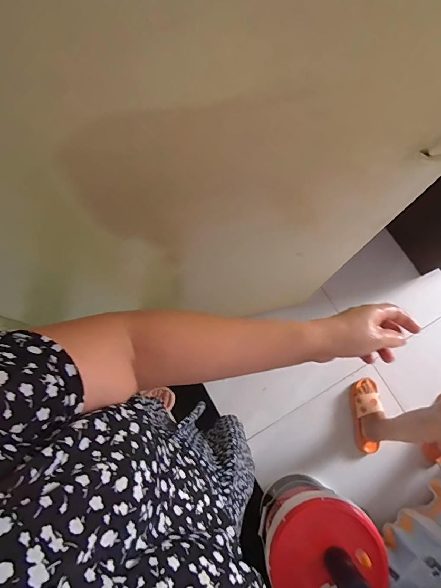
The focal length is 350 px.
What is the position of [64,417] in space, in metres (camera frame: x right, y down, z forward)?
(-0.122, 0.096, 0.273)

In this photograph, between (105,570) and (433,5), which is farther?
(433,5)

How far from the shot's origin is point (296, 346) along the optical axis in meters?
0.370

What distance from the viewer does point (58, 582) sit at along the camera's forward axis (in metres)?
0.186

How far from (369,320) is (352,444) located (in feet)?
3.560

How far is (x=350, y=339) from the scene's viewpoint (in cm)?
37.5

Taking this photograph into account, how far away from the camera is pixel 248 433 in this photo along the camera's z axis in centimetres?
127.7

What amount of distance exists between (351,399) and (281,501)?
0.455 m

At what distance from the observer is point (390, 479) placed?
1266 millimetres

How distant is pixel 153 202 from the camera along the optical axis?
1.525 ft

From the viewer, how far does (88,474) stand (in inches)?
9.20

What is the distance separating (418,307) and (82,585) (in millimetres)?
1502

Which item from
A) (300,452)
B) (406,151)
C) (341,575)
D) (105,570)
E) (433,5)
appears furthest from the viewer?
(300,452)

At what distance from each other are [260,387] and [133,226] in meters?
0.987

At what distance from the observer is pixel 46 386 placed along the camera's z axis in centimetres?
25.7

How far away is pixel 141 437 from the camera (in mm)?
302

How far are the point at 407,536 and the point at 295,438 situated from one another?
1.360 feet

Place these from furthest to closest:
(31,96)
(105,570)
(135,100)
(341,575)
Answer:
(341,575)
(135,100)
(31,96)
(105,570)

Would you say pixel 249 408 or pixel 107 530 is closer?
pixel 107 530

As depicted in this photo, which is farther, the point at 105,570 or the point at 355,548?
the point at 355,548

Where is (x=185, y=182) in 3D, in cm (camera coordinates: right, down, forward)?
(-4.5, -14.4, 45.4)

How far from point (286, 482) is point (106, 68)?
1.224 metres

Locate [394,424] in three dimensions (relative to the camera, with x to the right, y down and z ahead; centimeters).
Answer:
(54.9, 41.2, 110.8)
